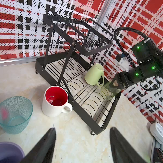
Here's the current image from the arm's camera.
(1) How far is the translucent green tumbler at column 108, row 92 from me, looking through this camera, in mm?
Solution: Roughly 513 mm.
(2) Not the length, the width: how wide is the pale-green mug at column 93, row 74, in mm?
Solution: Best guess: 98 mm.
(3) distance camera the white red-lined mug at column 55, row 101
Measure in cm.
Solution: Depth: 38.9 cm.
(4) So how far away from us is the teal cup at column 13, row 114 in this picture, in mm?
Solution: The camera is 292 mm from the teal cup at column 13, row 114.
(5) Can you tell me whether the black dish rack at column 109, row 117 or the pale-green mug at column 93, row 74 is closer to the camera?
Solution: Closer: the black dish rack
